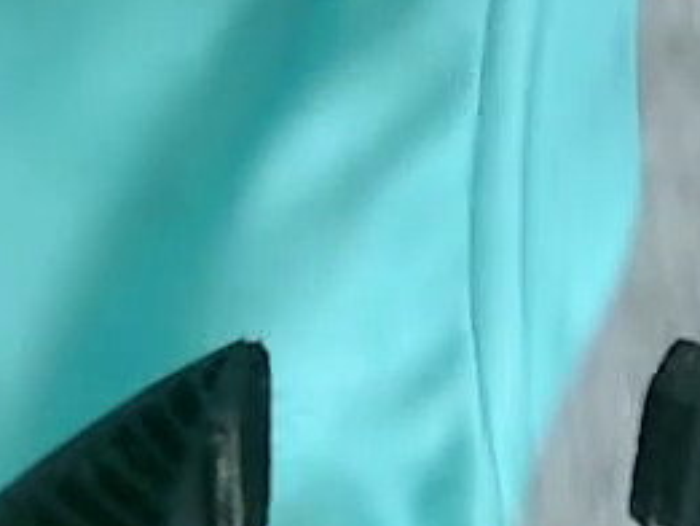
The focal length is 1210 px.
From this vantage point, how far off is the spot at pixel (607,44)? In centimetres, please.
around 18.3 cm
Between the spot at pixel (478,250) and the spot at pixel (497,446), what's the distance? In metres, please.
around 0.033 m
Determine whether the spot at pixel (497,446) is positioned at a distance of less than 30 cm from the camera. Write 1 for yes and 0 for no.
1
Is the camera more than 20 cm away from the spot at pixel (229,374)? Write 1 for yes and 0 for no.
0
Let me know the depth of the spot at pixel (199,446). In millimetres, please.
around 113 mm
